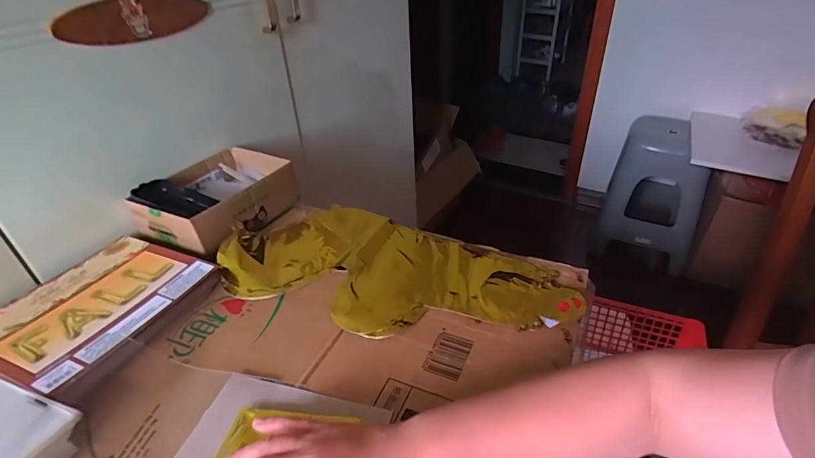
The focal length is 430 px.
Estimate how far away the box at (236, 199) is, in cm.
62.4
